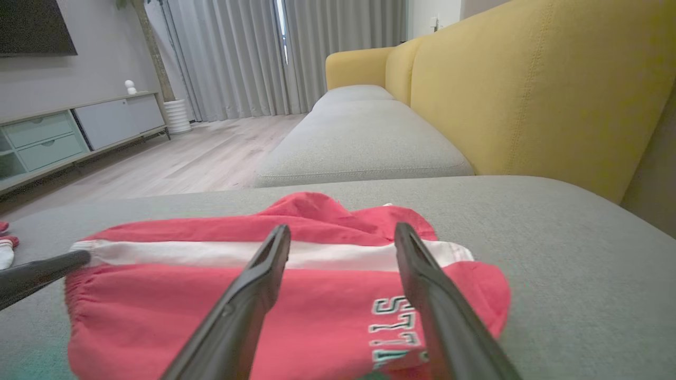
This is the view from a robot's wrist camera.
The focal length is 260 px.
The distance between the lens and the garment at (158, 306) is 17.1 centimeters.
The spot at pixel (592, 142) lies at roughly 49.4 centimeters from the camera.
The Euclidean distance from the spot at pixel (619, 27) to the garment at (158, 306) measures 74.7 centimeters.
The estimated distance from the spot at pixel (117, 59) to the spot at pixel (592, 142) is 364.2 centimeters.
